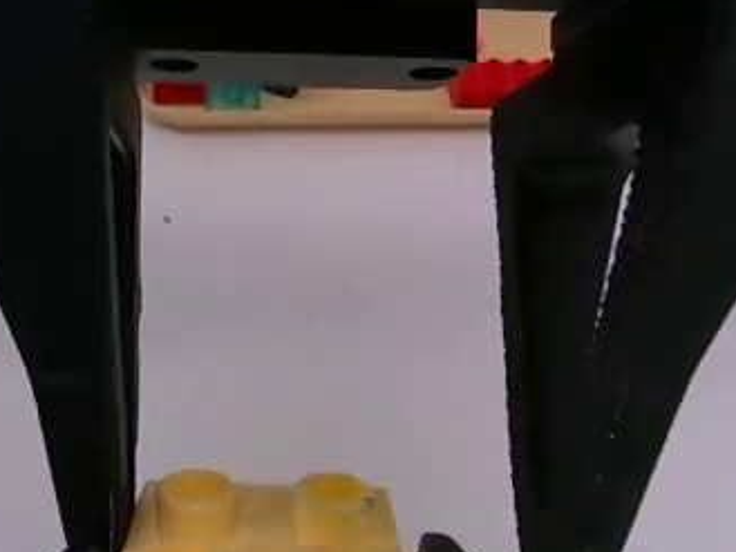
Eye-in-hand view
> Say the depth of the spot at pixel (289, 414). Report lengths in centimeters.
roughly 38.2 centimeters
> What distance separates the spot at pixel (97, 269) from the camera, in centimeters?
roughly 8.4 centimeters
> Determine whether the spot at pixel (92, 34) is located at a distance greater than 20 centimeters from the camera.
no
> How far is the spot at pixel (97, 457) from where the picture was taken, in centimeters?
roughly 9.0 centimeters
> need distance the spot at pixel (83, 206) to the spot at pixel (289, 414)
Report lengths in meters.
roughly 0.308 meters
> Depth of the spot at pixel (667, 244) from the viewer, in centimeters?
roughly 9.4 centimeters
